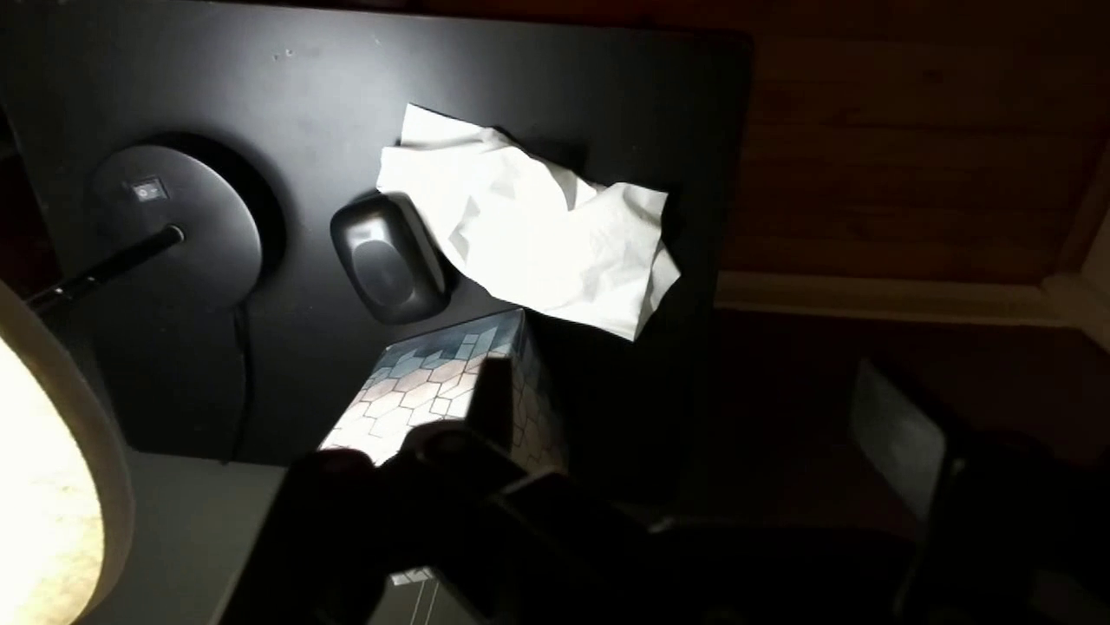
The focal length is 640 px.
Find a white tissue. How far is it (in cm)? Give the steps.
Position in the image: (545, 235)
Edge pixels: (381, 170), (675, 280)
Span in the image = sqrt((675 - 381)^2 + (280 - 170)^2) = 314 px
Real span: about 20.6 cm
Distance = focal length * real span / span in the image = 640 * 20.6 / 314 = 42.0 cm
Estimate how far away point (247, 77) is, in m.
0.394
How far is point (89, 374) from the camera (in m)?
0.532
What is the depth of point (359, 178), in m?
0.419
